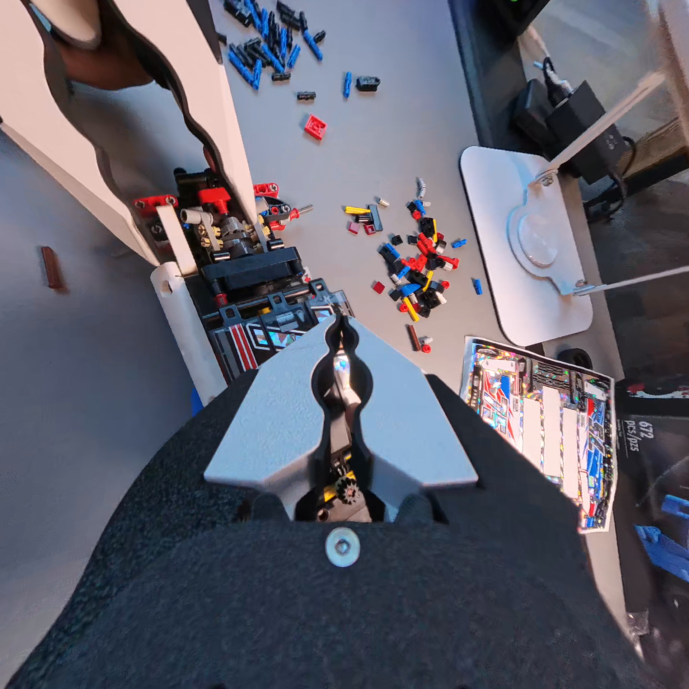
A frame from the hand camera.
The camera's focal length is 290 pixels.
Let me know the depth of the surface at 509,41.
384 millimeters.

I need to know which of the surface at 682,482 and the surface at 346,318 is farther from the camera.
The surface at 682,482.

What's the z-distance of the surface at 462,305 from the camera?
287 millimeters.

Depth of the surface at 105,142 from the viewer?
187 millimeters.

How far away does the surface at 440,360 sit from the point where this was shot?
267 millimeters.

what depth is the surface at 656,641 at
291 millimeters.

